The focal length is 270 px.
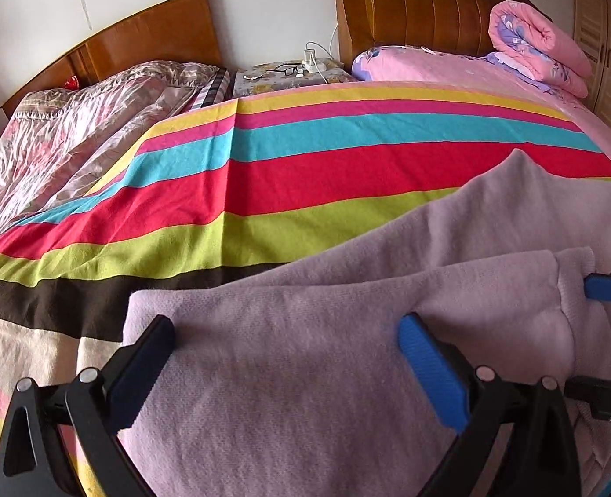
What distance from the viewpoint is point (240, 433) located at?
0.271ft

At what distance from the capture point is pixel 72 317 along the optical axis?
0.132 meters

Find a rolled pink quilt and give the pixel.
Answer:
(539,45)

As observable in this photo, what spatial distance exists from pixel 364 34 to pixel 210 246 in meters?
1.356

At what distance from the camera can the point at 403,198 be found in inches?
7.33

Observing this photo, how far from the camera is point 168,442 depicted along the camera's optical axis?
7.6 centimetres

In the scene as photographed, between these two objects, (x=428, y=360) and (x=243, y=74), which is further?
(x=243, y=74)

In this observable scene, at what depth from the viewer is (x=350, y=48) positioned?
1.037 metres

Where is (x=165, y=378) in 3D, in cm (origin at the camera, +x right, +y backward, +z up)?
(-5.6, -9.1, -5.4)

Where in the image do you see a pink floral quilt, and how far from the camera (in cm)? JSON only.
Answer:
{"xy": [90, 120], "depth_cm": 74.2}

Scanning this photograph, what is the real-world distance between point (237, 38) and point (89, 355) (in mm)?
1449

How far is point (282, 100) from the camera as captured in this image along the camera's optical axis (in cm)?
30.4

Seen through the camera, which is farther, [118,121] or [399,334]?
[118,121]

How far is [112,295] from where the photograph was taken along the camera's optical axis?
0.143 metres

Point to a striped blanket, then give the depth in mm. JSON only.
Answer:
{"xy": [288, 173], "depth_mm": 211}

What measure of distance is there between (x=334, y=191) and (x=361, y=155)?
5.3 centimetres

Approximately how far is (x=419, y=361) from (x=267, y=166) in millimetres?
187

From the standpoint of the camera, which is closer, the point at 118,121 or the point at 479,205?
the point at 479,205

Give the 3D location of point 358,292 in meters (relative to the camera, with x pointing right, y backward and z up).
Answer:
(0.023, -0.112, -0.018)

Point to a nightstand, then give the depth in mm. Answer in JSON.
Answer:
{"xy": [288, 74], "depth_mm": 991}

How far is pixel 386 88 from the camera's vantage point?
31.7 centimetres
